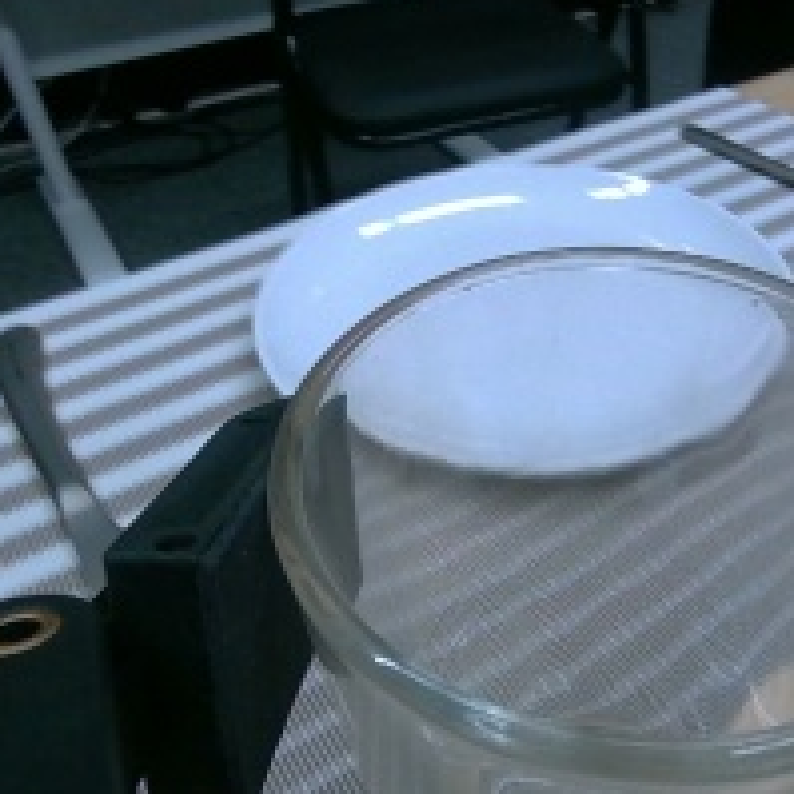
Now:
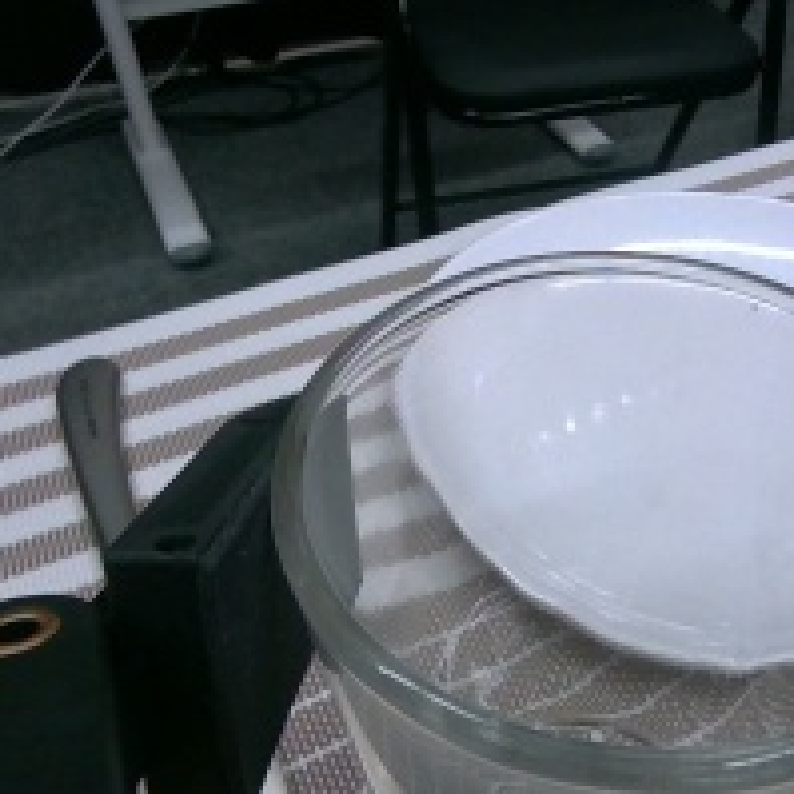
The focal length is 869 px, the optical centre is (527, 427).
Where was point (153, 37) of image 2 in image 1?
[62, 96]
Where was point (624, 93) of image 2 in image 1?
[506, 110]
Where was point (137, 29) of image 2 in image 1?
[46, 88]
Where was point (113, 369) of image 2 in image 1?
[35, 335]
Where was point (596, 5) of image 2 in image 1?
[475, 34]
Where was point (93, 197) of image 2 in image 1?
[14, 251]
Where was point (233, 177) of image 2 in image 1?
[151, 222]
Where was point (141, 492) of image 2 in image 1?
[63, 419]
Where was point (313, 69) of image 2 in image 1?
[223, 115]
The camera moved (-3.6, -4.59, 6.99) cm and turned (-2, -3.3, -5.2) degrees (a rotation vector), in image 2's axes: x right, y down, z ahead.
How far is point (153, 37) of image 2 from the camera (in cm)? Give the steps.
Same point in image 1: (62, 96)
Lens distortion: small
Corrected for the turn = (62, 96) rotated by (2, 3.3, 5.2) degrees = (151, 32)
Parallax in y = 32 - 37 = -5 px, too small to triangulate
Estimated depth ≈ 168.8 cm
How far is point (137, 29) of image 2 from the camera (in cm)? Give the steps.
Same point in image 1: (46, 88)
Lens distortion: small
Corrected for the turn = (46, 88) rotated by (2, 3.3, 5.2) degrees = (136, 23)
Parallax in y = 23 - 29 = -6 px, too small to triangulate
Estimated depth ≈ 166.7 cm
